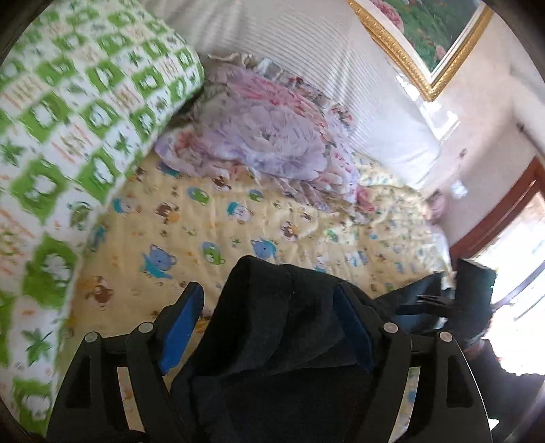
Please report the distance between the lens and the spot at (x=158, y=308). (Unit: millimetres) Tell me briefly.
Answer: Roughly 155 millimeters.
depth of the spot at (x=267, y=63)
(Unit: millimetres) Tell me briefly.
Answer: Roughly 336 millimeters from the viewpoint.
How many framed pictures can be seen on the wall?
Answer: One
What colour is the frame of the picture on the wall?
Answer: The frame is gold.
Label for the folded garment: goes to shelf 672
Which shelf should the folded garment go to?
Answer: Shelf 672
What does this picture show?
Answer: A dark piece of clothing is being handled by black grippers over a bed with a printed yellow sheet and floral fabrics.
